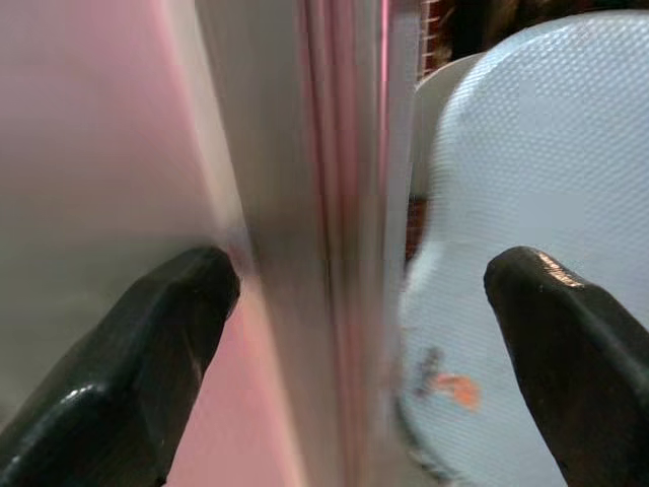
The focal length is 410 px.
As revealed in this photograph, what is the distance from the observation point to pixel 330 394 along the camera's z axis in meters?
0.12

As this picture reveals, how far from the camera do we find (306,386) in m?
0.13

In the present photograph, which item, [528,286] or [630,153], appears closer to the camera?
[528,286]

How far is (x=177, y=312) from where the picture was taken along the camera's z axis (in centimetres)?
7.2

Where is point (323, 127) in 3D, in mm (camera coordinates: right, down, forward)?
(0, -22, 82)

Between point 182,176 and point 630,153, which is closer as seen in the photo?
point 182,176

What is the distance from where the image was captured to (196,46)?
0.08 m

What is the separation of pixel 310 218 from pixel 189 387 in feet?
0.14

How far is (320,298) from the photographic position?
0.354 feet

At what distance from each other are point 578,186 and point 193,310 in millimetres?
389

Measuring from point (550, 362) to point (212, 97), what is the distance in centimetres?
8.4

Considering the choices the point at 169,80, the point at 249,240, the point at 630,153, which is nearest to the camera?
the point at 169,80

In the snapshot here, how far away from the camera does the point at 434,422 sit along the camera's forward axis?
40.4 centimetres

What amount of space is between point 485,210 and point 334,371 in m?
0.33

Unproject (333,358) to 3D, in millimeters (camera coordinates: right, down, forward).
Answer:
(3, 35, 117)

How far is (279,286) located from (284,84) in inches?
2.11

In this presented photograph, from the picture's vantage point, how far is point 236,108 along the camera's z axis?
0.09m

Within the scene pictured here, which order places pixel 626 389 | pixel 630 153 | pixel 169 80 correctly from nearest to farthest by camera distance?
1. pixel 626 389
2. pixel 169 80
3. pixel 630 153

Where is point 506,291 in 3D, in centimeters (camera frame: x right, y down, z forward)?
(4.1, 1.2, 9.1)

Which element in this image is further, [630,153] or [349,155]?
[630,153]

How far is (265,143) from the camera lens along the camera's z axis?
8.7cm

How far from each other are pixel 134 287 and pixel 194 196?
0.03 metres

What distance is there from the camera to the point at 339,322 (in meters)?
0.11
